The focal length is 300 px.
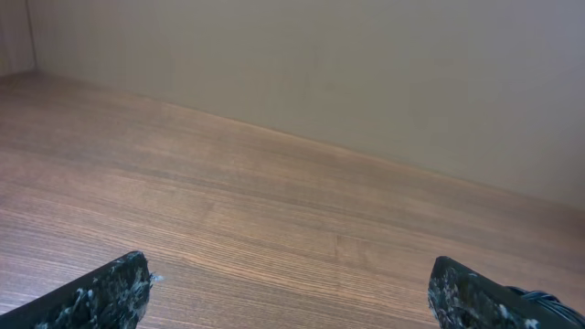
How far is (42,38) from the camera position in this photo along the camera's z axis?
22.80 inches

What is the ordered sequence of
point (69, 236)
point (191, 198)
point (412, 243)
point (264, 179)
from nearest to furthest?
1. point (69, 236)
2. point (191, 198)
3. point (412, 243)
4. point (264, 179)

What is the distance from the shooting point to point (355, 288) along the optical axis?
0.319m

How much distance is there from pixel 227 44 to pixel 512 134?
591 mm

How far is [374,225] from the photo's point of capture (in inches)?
16.75

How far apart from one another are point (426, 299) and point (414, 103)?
0.379 m

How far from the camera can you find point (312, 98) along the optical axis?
59.2cm

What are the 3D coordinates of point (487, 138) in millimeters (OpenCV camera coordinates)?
(397, -55, 600)

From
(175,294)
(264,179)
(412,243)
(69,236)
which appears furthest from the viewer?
(264,179)

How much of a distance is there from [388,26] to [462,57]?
14.9 centimetres

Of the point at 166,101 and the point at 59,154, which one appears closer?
the point at 59,154

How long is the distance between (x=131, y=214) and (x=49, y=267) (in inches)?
3.45

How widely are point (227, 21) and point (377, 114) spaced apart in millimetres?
336

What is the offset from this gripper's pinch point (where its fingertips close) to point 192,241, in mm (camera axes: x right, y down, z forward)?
(-108, 49, 224)

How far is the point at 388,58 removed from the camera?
0.543 meters

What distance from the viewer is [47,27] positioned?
1.864 ft

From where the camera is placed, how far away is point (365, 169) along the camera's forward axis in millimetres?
572

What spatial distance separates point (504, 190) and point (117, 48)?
861 millimetres

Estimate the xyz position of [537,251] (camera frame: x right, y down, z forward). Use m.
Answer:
(0.392, 0.139, 0.471)

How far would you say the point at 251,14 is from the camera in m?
0.527

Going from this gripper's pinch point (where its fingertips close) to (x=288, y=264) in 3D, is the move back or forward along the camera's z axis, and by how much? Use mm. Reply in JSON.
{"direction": "forward", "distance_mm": 230}

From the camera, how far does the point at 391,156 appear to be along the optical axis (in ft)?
2.094

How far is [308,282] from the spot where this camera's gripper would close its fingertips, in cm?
23.3

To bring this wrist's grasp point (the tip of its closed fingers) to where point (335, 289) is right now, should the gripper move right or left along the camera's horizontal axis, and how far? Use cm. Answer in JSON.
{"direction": "right", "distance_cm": 4.5}

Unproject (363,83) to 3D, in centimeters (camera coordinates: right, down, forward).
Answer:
(13.5, -15.7, 56.9)

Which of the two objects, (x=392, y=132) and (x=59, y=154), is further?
(x=392, y=132)

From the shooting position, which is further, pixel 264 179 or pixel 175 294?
pixel 264 179
